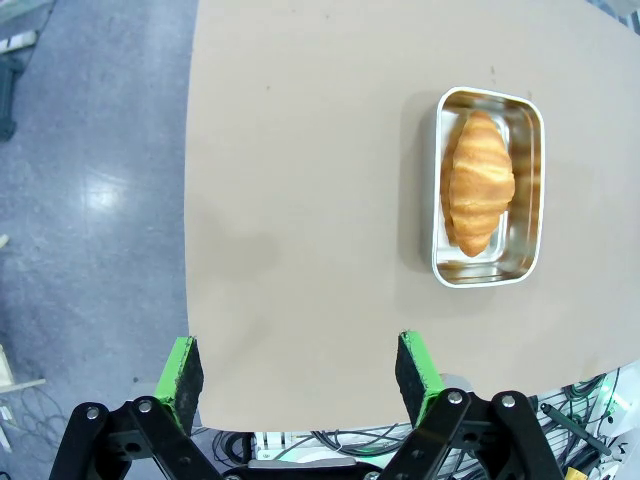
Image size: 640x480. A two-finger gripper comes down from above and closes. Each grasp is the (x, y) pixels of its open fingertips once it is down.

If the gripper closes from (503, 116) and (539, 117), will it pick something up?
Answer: No

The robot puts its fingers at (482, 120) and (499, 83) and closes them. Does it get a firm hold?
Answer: No

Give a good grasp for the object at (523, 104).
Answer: [[470, 297], [476, 256]]

